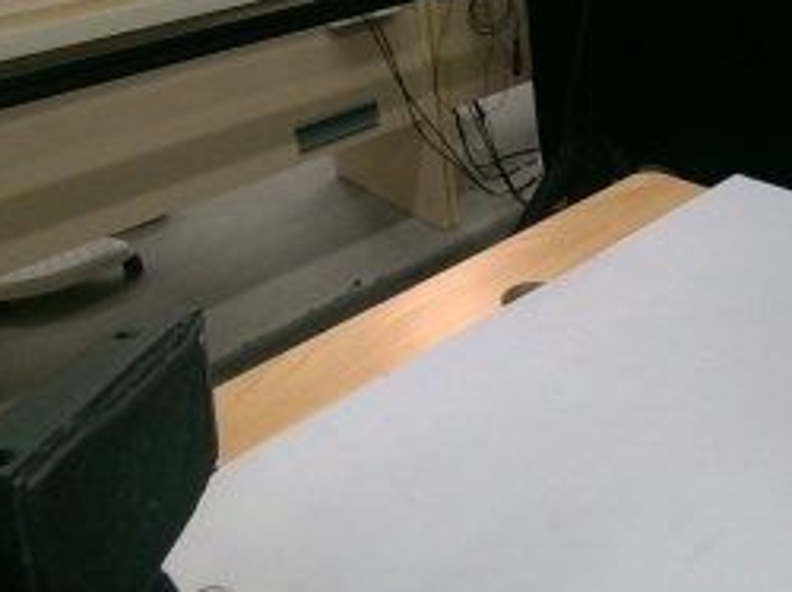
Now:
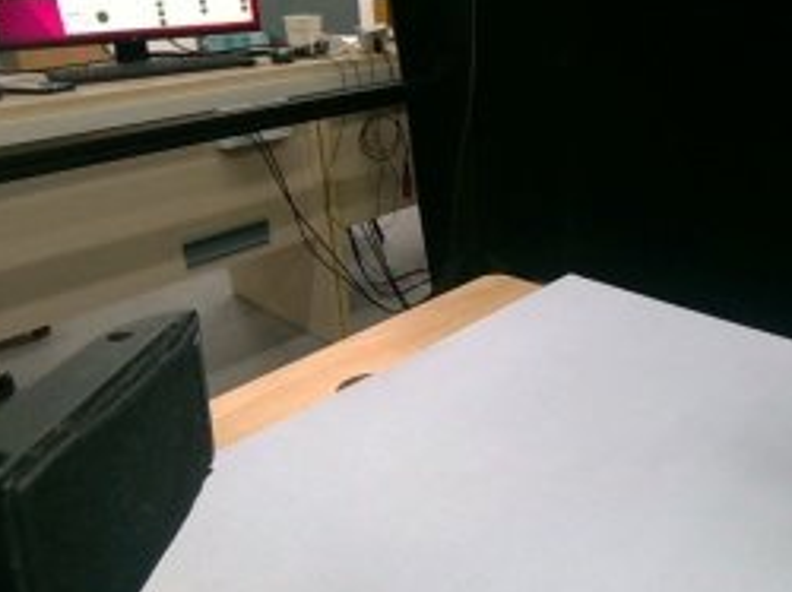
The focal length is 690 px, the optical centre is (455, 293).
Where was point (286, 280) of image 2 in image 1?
[392, 163]
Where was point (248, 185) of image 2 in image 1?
[358, 65]
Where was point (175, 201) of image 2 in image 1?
[287, 84]
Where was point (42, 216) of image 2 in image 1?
[164, 104]
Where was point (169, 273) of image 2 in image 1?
[283, 158]
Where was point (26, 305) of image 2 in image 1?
[153, 192]
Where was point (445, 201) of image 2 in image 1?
[562, 80]
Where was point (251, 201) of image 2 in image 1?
[361, 82]
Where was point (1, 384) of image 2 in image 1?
[132, 264]
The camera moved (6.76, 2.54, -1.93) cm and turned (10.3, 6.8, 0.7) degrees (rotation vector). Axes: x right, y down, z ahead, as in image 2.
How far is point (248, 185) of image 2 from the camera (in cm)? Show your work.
Match in image 1: (358, 65)
Lens distortion: small
With the camera's turn undone = (358, 65) rotated by (-10.3, -6.8, -0.7) degrees = (276, 194)
Parallax in x = 276 − 248 = 28 px
Pixels from centre = 276 − 455 = -179 px
Depth = (focal length × move right − pixels from centre × move ahead) ÷ parallax = (690 × 6.76 − (-179) × (-1.93)) ÷ 28 = (4664.4 − 345.47) ÷ 28 = 4318.93 ÷ 28 = 154.2 cm
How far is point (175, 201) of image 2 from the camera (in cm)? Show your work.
Match in image 1: (287, 84)
Lens distortion: small
With the camera's turn undone = (287, 84) rotated by (-10.3, -6.8, -0.7) degrees = (203, 211)
Parallax in x = 203 − 175 = 28 px
Pixels from centre = 203 − 455 = -252 px
Depth = (focal length × move right − pixels from centre × move ahead) ÷ parallax = (690 × 6.76 − (-252) × (-1.93)) ÷ 28 = (4664.4 − 486.36) ÷ 28 = 4178.04 ÷ 28 = 149.2 cm
